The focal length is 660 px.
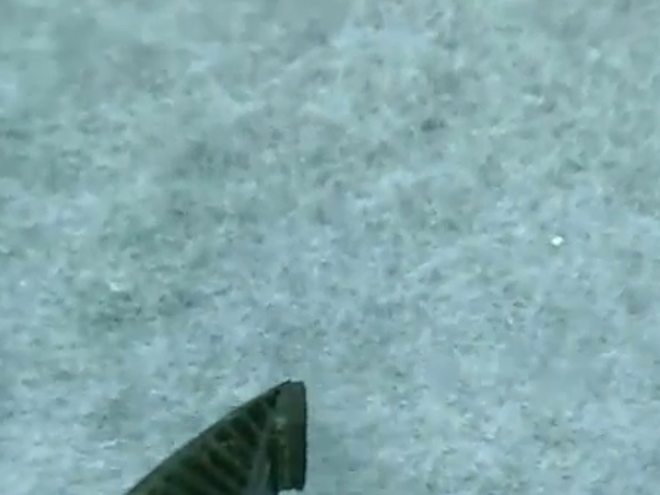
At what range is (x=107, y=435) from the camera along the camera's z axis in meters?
0.126

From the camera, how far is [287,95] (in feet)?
0.397

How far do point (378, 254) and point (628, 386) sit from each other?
58mm

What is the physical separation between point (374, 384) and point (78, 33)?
0.269 ft

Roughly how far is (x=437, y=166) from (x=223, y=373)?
56mm

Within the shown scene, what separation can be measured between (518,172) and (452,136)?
14mm

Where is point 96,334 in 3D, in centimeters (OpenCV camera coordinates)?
(-4.3, 1.6, 12.4)

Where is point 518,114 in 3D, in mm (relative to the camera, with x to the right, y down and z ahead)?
(35, -24, 123)

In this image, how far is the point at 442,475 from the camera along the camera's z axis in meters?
0.131

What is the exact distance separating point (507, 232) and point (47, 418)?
0.305ft

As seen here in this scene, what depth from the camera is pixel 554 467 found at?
0.432 ft

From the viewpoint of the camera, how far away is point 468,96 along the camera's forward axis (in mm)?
123

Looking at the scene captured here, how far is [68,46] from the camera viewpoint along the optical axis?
118 millimetres

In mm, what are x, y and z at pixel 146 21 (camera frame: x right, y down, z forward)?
(-31, -39, 119)

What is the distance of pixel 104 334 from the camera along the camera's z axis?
12.4 cm

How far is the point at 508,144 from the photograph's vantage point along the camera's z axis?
0.406 feet

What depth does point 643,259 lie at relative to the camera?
0.420 ft

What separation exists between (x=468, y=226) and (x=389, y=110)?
0.086 feet
